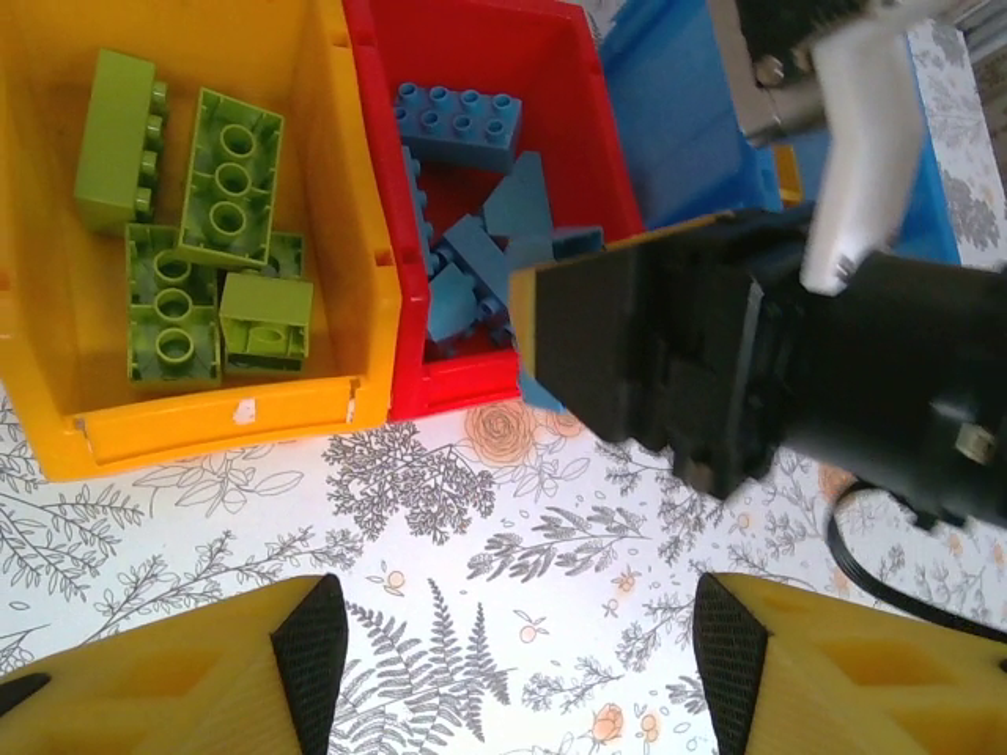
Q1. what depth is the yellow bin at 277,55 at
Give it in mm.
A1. 261

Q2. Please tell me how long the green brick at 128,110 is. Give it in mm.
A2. 69

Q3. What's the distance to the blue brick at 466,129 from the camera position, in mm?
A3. 290

